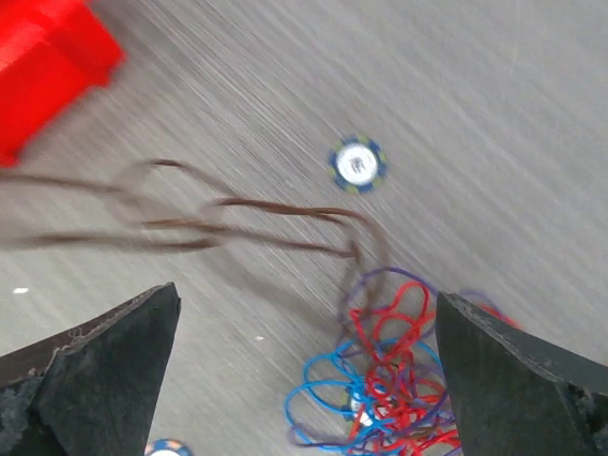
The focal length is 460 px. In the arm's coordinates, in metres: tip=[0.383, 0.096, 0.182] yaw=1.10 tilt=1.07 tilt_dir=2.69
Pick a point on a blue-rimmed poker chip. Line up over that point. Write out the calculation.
Blue-rimmed poker chip: at (355, 156)
Spot straight below the gripper: (315, 318)
Error right in the image: about 0.028 m
Error up in the image: about 0.113 m
Image right, in the arm's axes = (cos(yaw), sin(yaw)) = (cos(1.10), sin(1.10)) = (0.454, 0.891)
Image up, in the arm's axes = (-sin(yaw), cos(yaw)) = (-0.891, 0.454)
Move = error right * image right + error up * image up = 0.028 * (0.454, 0.891) + 0.113 * (-0.891, 0.454) = (-0.088, 0.076) m
Goal = tip + move = (0.383, 0.096) + (-0.088, 0.076) = (0.295, 0.172) m
Distance to move = sqrt((-0.088)^2 + 0.076^2) = 0.116 m
Already lined up (within 0.02 m)? 0.116 >= 0.02, so no
